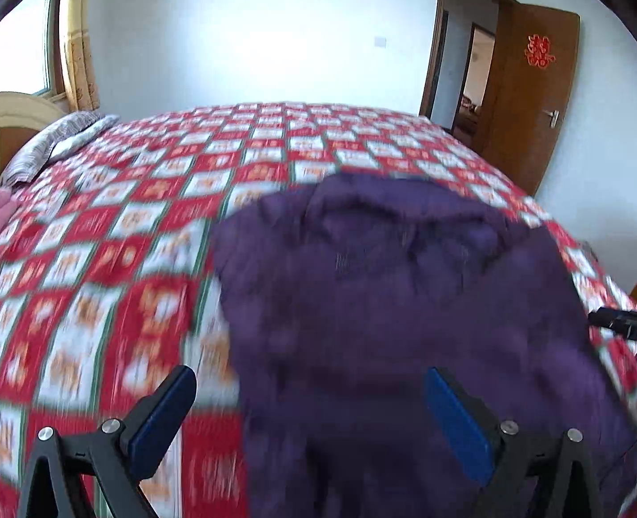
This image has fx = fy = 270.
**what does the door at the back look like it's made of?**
It looks like brown wood.

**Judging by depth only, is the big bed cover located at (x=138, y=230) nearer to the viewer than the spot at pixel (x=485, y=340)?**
no

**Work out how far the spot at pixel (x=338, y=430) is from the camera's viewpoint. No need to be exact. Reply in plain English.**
Estimated at 15 cm.

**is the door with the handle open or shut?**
open

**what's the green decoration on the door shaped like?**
it's red, not green

